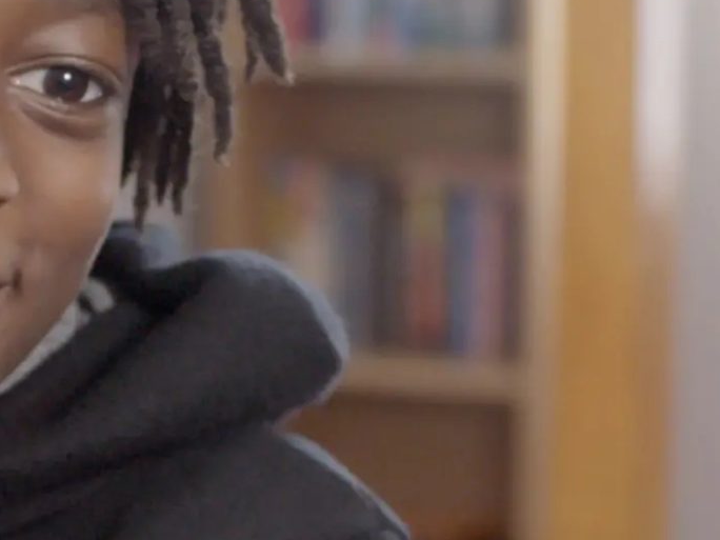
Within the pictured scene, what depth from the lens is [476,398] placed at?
111 inches

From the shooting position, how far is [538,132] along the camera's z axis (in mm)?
2670

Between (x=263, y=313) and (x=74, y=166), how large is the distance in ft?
0.47

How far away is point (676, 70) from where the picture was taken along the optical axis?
6.36 feet

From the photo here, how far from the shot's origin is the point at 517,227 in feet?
9.10

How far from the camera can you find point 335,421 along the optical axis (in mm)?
2933

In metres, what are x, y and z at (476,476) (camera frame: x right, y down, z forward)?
(0.13, 0.23, 2.91)

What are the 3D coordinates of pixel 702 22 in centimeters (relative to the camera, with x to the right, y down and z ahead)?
(38, -28, 295)

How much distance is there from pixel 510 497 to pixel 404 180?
0.38 m

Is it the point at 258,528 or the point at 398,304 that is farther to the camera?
the point at 398,304

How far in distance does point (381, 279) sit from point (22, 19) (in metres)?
2.09

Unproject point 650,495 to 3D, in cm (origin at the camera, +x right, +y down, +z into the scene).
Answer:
(21, 16, 191)

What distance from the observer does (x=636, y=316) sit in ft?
6.09

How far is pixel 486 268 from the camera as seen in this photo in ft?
9.14

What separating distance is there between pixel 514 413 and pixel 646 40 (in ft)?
3.55

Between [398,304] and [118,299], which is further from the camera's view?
[398,304]

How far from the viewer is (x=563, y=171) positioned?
186 centimetres

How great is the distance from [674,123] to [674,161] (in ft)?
0.11

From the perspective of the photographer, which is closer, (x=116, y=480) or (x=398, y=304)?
(x=116, y=480)

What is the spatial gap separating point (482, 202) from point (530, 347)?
0.53 ft

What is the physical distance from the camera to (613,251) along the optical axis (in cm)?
184
